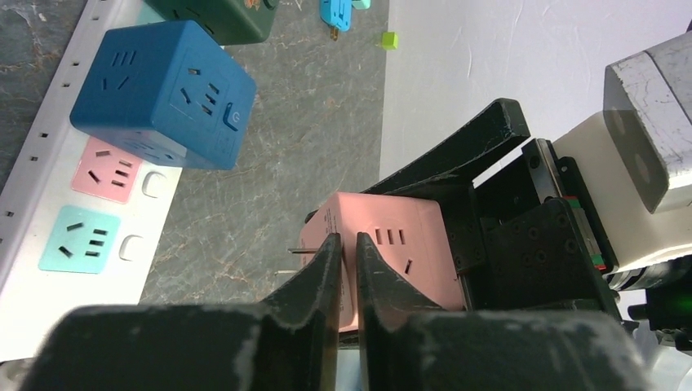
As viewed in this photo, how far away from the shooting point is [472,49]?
688 mm

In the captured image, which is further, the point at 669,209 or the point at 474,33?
the point at 474,33

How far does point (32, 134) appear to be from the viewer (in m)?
0.182

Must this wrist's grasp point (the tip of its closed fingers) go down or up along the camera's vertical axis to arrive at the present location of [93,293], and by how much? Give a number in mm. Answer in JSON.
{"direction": "down", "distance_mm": 37}

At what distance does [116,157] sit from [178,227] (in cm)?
9.8

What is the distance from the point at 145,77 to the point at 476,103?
25.91 inches

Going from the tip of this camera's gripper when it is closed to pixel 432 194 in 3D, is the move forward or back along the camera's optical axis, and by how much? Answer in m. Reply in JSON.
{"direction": "forward", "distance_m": 0.036}

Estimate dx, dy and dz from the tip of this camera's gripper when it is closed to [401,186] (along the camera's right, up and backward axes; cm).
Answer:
(2.8, 2.4, -3.2)

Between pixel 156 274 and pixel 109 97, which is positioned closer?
pixel 109 97

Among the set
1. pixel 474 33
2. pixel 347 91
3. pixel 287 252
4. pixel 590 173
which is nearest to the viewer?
pixel 590 173

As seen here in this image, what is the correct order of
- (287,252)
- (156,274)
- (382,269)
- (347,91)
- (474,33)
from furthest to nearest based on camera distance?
(474,33) > (347,91) > (287,252) > (156,274) > (382,269)

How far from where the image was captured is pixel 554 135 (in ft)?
2.201

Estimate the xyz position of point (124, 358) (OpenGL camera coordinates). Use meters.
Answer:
(-0.021, -0.015, -0.031)

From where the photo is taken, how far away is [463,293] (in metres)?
0.185

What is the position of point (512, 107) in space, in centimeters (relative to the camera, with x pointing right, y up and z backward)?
(6.9, 3.8, -15.1)

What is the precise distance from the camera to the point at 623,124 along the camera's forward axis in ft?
0.383

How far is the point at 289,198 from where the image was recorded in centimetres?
44.0

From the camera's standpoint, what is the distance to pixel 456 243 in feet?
0.631

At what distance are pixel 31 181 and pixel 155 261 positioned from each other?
4.47 inches

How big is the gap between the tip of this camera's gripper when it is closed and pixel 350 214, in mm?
13

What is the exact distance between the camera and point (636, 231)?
0.126m

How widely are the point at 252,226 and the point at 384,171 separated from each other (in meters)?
0.469

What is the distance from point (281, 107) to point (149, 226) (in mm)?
216

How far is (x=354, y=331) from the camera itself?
161 mm

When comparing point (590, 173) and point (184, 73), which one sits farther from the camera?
point (184, 73)

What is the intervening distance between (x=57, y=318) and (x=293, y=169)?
0.289 m

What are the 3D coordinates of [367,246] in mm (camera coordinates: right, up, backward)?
(6, -18, -129)
